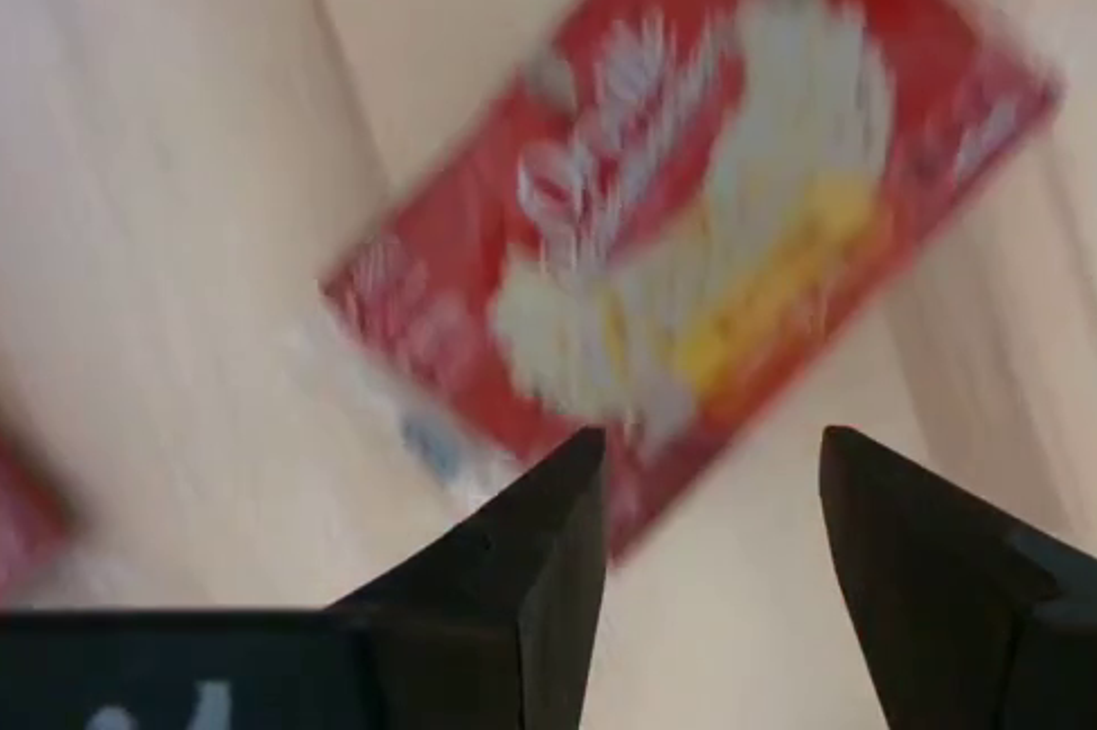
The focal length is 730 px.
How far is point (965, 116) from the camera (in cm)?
17.3
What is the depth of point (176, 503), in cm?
20.5
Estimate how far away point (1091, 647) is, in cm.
5.2
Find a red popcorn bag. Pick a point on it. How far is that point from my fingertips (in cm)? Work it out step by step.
Where the fingertips would meet: at (725, 453), depth ≈ 10.9 cm
Red popcorn bag: at (753, 125), depth ≈ 17.6 cm
Ahead = object depth - fingertip depth = 17.6 - 10.9 = 6.7 cm
Right of the fingertips ≈ 1.3 cm
Down from the fingertips ≈ -6.8 cm
Straight-line distance = √(ahead² + right² + down²) = √(6.7² + 1.3² + (-6.8)²) = 9.6 cm
